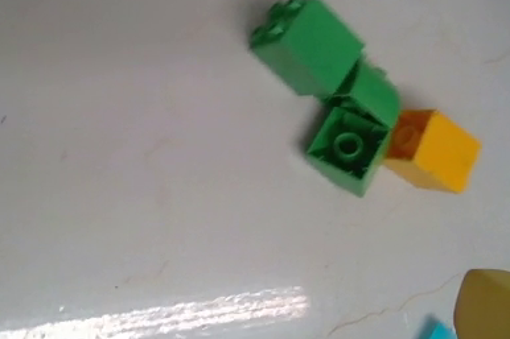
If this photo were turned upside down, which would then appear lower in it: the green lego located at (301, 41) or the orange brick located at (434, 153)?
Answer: the green lego
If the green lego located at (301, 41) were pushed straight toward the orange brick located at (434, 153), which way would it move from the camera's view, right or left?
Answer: right
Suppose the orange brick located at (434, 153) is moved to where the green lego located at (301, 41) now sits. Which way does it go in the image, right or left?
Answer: left
